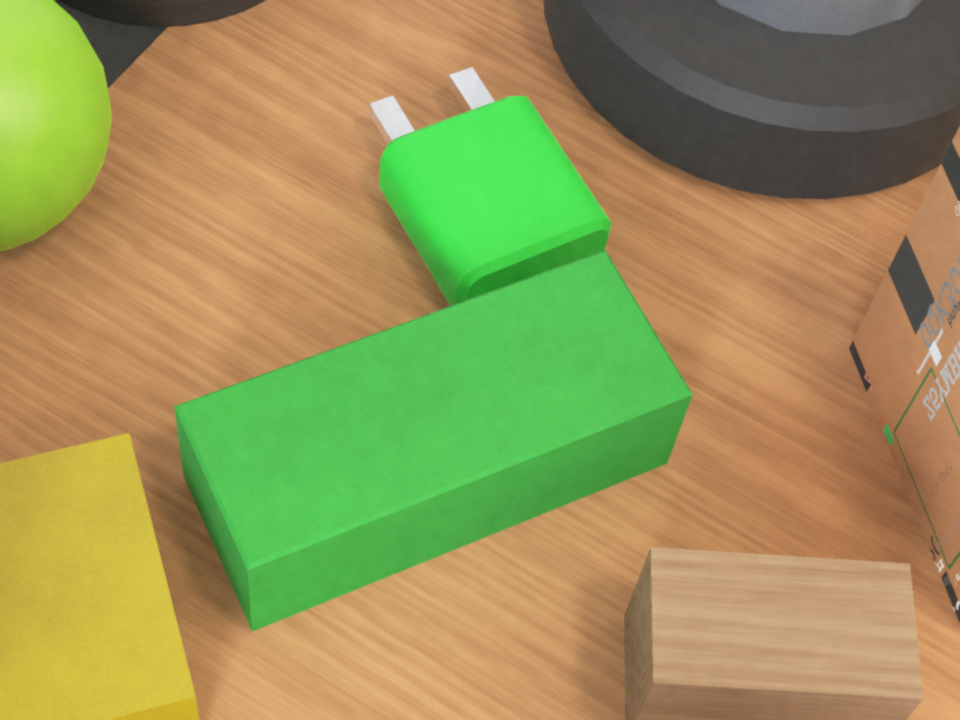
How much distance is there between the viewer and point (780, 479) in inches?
16.05

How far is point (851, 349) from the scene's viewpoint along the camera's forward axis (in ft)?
1.39

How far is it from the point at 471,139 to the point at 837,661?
15.1 centimetres

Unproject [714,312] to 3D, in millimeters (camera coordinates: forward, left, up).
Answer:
(429, -56, 11)

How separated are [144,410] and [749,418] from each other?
138mm

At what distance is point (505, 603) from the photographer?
387 millimetres

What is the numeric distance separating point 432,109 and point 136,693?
6.95 inches

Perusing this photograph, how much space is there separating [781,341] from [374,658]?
12.5 centimetres

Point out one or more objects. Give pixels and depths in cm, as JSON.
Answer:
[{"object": "block", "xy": [770, 638], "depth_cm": 34.9}]

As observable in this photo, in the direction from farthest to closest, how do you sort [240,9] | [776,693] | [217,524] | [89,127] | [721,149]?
[240,9]
[721,149]
[89,127]
[217,524]
[776,693]

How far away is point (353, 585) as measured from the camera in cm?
38.2

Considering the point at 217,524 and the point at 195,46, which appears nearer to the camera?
the point at 217,524

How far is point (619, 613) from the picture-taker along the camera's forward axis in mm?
388

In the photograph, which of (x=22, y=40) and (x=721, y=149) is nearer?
(x=22, y=40)

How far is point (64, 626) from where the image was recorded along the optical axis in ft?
1.15

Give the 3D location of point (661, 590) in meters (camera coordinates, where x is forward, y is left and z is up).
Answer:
(0.353, -0.036, -0.045)

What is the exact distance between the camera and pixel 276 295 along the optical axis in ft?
1.38

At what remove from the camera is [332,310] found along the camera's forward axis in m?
0.42
